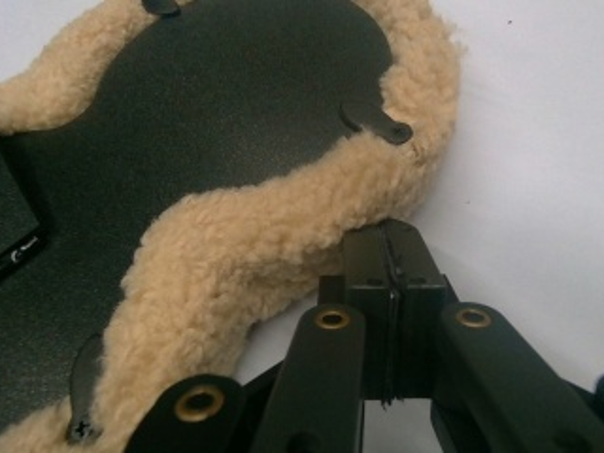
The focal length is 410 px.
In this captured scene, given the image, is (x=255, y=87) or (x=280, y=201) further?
(x=255, y=87)

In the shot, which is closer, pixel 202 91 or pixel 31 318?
pixel 31 318

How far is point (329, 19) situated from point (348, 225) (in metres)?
0.075

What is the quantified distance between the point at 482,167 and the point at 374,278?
0.076m

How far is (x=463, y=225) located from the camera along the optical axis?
11.8 centimetres

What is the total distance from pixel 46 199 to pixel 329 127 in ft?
0.237

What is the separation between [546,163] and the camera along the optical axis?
0.405 feet

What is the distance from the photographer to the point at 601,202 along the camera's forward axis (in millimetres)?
114

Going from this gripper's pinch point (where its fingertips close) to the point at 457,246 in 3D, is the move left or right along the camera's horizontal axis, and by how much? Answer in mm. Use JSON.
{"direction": "right", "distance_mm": 26}

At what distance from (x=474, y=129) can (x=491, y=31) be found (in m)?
0.052

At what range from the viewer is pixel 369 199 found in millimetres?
92

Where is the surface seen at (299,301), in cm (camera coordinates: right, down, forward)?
(0.0, 1.8, 9.8)

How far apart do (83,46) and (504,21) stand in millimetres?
151

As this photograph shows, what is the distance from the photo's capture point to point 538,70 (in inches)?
5.58

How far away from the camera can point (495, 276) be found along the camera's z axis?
0.359ft

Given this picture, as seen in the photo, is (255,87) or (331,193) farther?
(255,87)

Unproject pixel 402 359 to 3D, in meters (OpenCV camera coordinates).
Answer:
(0.018, 0.023, 0.070)

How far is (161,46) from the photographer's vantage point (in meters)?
0.131

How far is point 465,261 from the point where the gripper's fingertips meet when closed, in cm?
2.7

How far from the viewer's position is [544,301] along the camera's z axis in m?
0.104

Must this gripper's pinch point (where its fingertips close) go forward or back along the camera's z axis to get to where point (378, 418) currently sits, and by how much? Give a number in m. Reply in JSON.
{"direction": "back", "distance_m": 0.019}

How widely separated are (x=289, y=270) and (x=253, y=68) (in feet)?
0.211

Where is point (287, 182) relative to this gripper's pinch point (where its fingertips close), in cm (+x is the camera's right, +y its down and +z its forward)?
(-2.3, -1.7, -1.5)

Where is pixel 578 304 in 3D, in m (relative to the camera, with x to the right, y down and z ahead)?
(0.073, 0.021, 0.102)

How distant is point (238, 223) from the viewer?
0.090 m
